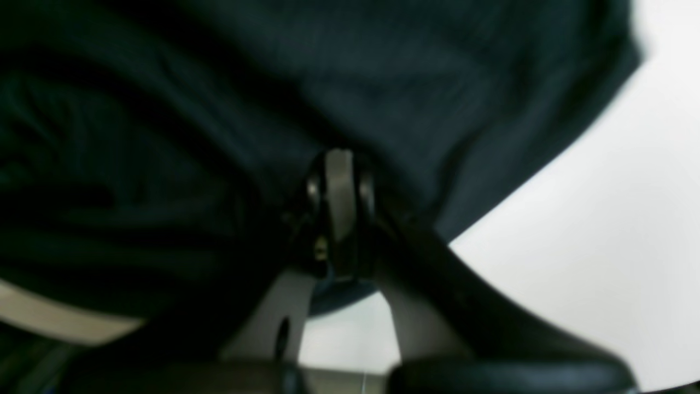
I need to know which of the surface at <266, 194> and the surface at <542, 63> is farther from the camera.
surface at <542, 63>
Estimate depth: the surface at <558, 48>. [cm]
17
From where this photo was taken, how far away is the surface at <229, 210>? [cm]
14
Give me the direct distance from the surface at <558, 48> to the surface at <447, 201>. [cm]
11
